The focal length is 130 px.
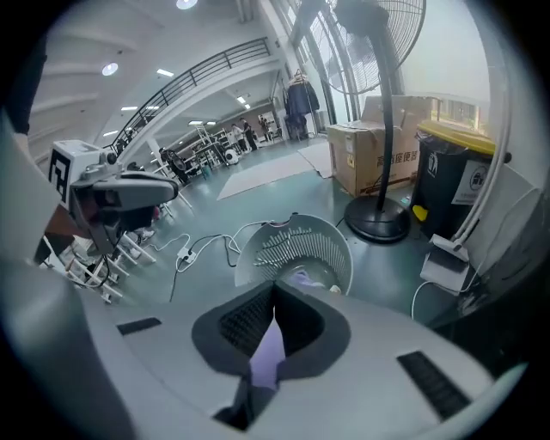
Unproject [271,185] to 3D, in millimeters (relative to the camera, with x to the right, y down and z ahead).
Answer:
(-18, -376, 1443)

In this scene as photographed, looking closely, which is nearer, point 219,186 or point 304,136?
point 219,186

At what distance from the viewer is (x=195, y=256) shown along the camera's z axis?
35.70 inches

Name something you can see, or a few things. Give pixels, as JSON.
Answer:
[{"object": "purple cloth", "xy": [268, 349]}]

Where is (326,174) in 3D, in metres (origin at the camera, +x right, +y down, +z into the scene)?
(0.544, -0.458, 1.249)

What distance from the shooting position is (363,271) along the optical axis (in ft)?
1.635

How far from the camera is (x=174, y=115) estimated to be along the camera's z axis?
3.013 metres

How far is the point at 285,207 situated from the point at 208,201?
1.241m

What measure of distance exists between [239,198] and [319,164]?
1.051 metres

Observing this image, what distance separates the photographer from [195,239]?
43.00 inches

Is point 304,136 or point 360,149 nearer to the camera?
point 360,149

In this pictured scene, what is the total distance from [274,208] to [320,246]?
0.672 meters

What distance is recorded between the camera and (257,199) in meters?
1.278

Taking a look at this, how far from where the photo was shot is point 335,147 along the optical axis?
0.898 meters

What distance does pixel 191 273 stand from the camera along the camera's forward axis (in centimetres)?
78.4

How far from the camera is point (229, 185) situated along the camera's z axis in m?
1.935

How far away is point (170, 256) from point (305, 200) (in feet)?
4.368

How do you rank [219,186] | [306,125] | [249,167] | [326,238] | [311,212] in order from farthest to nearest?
[306,125] → [249,167] → [219,186] → [311,212] → [326,238]
